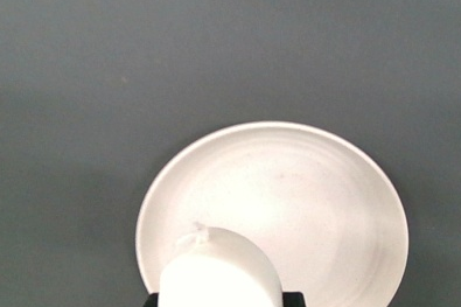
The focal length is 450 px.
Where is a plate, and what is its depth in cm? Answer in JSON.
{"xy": [292, 187], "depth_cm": 34.0}
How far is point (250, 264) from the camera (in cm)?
13.9
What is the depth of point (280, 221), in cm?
34.9
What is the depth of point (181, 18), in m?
0.30
